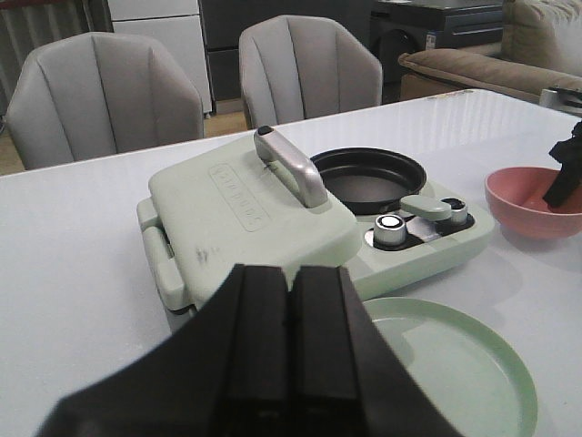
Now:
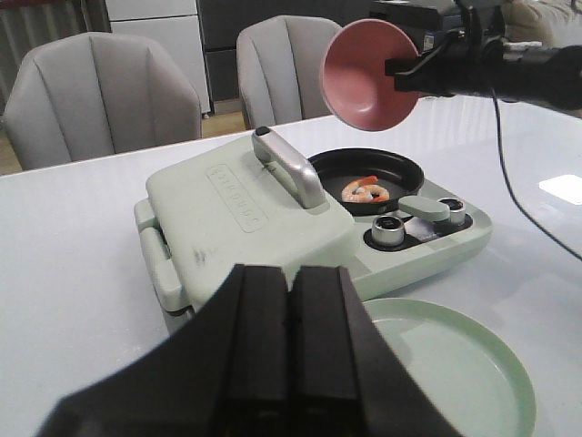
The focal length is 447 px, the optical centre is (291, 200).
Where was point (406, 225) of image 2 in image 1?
[407, 224]
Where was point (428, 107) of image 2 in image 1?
[430, 108]
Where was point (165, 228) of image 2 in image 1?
[167, 227]
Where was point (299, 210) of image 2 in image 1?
[301, 210]
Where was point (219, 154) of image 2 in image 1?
[221, 153]
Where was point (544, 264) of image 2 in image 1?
[546, 264]
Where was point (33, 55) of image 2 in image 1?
[35, 54]
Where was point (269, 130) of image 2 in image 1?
[271, 130]
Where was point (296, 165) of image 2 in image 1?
[299, 164]
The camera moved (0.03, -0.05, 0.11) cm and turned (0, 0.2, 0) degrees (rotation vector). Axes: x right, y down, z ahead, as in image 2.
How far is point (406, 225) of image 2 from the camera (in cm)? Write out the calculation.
Match in image 1: (407, 224)
Lens distortion: small
With the camera's turn undone = (407, 224) rotated by (0, -0.2, 0) degrees = (405, 224)
Parallax in x = 405 − 406 = -1 px, too small to triangulate
Estimated depth ≈ 49.7 cm
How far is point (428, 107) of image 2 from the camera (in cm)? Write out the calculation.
Match in image 1: (430, 108)
Lens distortion: small
With the camera's turn undone = (430, 108) rotated by (0, -0.2, 0) degrees = (428, 108)
Parallax in y = 108 − 107 = 1 px, too small to triangulate
Estimated depth ≈ 105.4 cm
